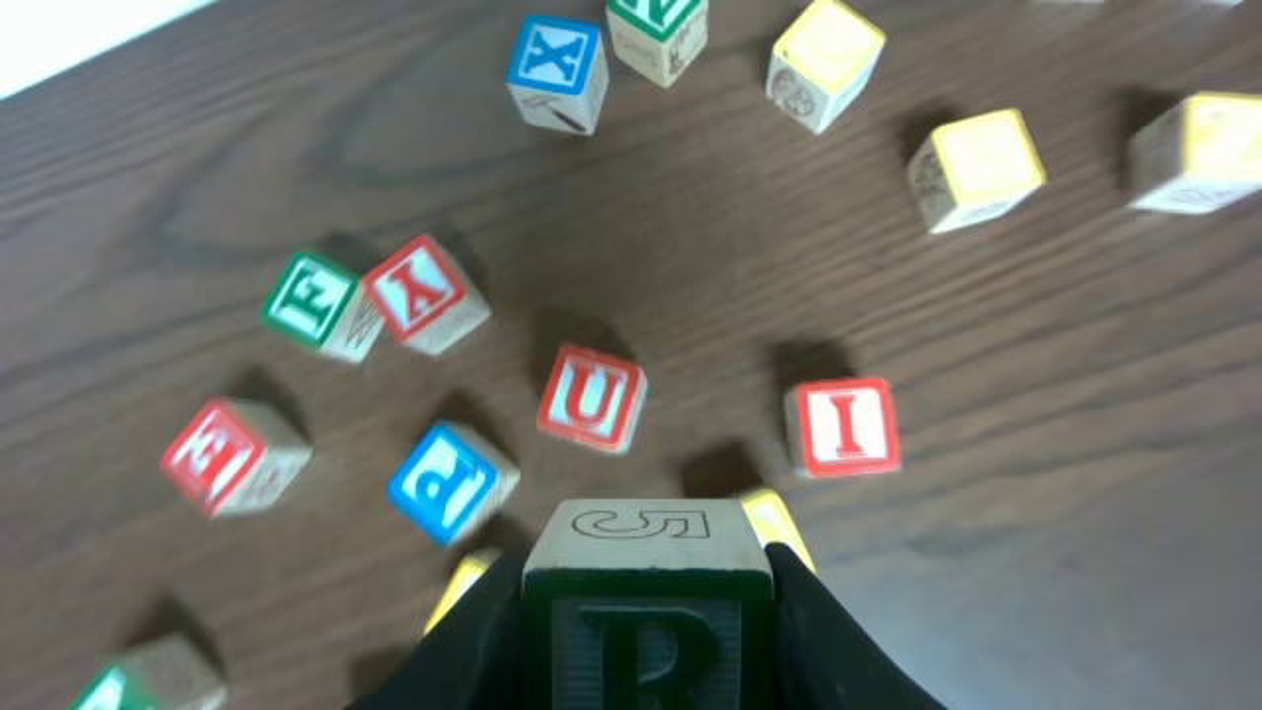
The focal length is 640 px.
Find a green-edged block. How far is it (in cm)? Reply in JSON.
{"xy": [645, 584], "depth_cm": 7.6}
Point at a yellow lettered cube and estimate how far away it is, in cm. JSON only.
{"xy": [975, 170], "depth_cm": 21.9}
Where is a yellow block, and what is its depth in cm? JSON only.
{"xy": [770, 515], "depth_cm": 20.6}
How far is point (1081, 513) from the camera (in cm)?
22.7
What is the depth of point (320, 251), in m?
0.268
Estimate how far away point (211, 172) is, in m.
0.279
